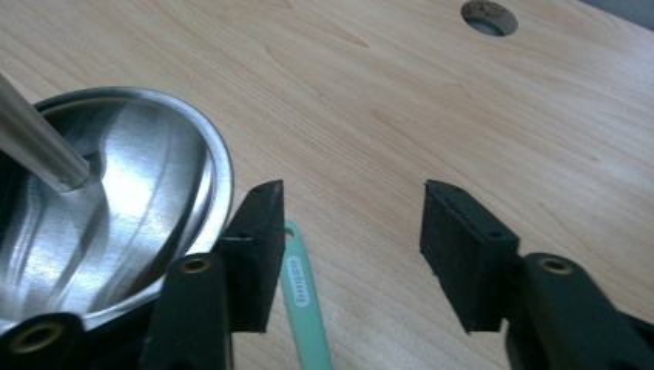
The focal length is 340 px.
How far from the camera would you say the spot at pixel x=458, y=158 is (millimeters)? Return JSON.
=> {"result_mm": 211}
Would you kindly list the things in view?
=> A round metal container, a metal rod, a pale green handle-like object, two black gripper fingers and a wood-grain surface with a round hole.
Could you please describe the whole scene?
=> A light wood-grain surface is seen from above, with a round, shiny metal container on the left that has a metal rod reaching into it. A pale green handle-like object with a white label lies on the surface, and there is a round hole near the top right. Two black gripper fingers extend into view from the bottom of the picture.
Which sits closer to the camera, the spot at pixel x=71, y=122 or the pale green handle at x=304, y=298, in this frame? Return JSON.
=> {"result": "pale green handle at x=304, y=298"}
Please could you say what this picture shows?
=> It shows a black gripper over a wood-grain surface, with a shiny metal container and a pale green handle-like object nearby.
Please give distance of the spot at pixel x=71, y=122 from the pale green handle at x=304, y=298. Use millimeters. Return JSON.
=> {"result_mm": 170}
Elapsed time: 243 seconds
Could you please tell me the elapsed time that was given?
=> 243 seconds
